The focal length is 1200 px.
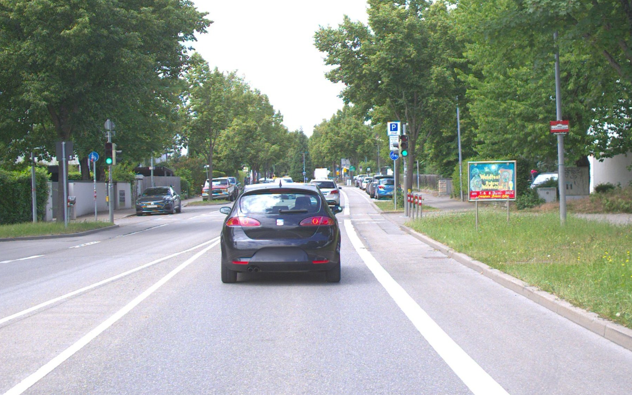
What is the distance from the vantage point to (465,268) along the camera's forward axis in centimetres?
1993

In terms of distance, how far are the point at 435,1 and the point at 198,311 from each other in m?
42.7

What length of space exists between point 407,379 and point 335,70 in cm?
4572

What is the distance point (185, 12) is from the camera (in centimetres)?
3832

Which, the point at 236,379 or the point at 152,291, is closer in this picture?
the point at 236,379

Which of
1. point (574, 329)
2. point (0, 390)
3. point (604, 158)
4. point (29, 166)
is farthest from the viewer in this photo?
point (604, 158)

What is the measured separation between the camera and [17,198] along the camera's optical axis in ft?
162

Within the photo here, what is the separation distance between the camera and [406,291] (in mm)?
15795

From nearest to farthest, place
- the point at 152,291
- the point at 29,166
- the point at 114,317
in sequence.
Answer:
the point at 114,317 → the point at 152,291 → the point at 29,166

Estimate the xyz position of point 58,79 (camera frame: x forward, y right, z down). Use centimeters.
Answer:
(3622, -780, -355)

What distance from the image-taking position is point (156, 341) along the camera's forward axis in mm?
11027

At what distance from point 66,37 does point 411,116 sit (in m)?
20.6

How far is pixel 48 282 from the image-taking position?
17773mm

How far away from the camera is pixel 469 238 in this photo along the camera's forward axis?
82.1 feet

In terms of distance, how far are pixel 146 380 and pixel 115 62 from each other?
97.8 ft

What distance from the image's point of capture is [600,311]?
41.3ft

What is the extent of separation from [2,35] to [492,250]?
21.6 metres

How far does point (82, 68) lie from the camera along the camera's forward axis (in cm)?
3692

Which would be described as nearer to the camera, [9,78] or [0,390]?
[0,390]

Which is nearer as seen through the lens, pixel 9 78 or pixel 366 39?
pixel 9 78

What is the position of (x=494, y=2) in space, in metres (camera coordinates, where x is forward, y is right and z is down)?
(44.82, 6.69, -7.25)

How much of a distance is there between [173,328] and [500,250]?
11403mm

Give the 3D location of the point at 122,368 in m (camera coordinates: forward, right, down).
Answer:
(9.46, -1.53, 1.34)
